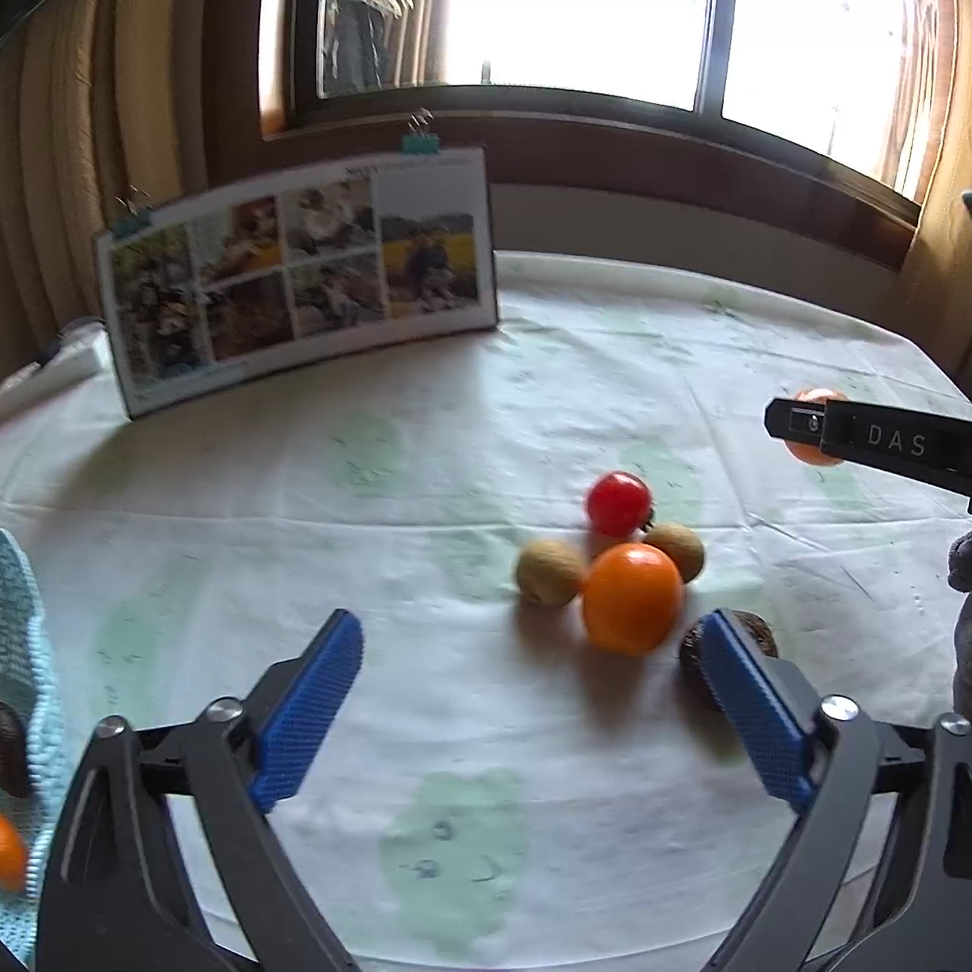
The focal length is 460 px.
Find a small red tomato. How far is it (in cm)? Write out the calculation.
Pixel: (617, 501)
Endpoints: (586, 504), (651, 504)
Size in the image = 651 - 586 = 65 px
True size: about 2.8 cm
Distance = focal length * true size / size in the image = 460 * 2.8 / 65 = 19.8 cm
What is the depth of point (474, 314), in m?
0.32
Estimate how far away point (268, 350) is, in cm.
27.0
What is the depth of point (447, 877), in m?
0.10
